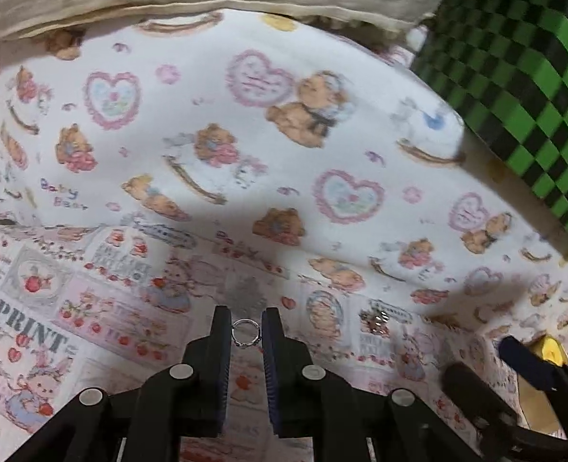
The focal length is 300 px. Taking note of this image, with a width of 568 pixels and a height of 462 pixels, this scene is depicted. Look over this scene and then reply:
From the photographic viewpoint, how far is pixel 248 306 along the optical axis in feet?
0.551

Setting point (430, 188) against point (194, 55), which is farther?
point (430, 188)

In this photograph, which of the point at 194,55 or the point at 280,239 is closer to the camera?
the point at 194,55

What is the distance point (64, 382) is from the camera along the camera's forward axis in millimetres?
96

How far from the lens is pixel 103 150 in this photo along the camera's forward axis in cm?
13.6

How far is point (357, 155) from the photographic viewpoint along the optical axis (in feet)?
0.437

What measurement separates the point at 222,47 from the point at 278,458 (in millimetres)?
186

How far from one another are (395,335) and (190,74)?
0.206 metres

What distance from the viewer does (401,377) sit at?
0.564ft

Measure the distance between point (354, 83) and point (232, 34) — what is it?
0.055m

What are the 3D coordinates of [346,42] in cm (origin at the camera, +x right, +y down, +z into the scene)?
(3.1, -8.3, 11.0)

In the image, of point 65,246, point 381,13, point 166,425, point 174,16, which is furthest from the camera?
point 65,246

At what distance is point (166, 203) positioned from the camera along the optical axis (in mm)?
167

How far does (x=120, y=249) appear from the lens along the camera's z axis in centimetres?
15.9

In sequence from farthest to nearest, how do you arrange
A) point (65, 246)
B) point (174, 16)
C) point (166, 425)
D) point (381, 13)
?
1. point (65, 246)
2. point (381, 13)
3. point (174, 16)
4. point (166, 425)

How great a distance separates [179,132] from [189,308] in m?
0.094

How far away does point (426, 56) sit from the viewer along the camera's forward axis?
16.9 cm

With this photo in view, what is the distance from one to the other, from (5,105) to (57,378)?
0.590 feet

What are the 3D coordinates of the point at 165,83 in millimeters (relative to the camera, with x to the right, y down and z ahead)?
(-51, -68, 113)

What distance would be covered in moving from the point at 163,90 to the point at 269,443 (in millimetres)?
173

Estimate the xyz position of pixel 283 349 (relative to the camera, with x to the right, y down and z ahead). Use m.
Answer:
(0.001, 0.038, 0.089)

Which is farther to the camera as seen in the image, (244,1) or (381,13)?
(381,13)

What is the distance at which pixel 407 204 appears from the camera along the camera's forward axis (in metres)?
0.147
